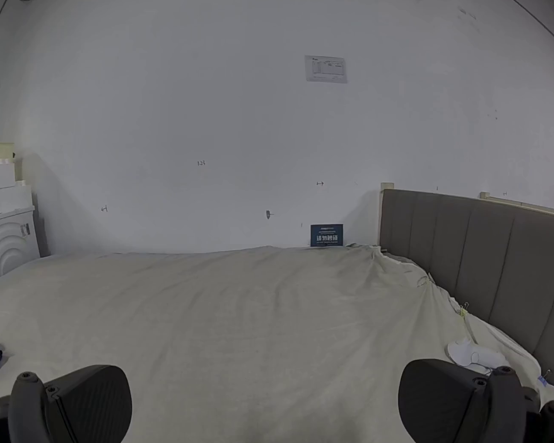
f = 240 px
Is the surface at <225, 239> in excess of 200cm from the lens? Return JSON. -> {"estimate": false}
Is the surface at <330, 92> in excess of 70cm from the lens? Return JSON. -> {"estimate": true}
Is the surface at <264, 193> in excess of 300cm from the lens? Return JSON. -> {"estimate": false}
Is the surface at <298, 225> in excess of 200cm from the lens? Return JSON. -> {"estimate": false}
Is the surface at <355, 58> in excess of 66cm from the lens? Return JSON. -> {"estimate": true}
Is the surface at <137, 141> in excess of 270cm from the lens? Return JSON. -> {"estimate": false}
